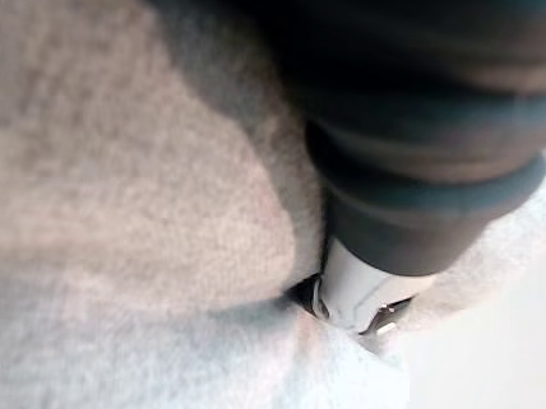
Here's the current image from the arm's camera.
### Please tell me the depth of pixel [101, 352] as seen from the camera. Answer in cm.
5.9 cm

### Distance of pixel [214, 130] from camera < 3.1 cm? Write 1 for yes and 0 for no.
0

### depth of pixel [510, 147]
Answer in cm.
5.6 cm

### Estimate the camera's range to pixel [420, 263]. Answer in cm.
7.1 cm

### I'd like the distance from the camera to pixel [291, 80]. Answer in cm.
6.3 cm

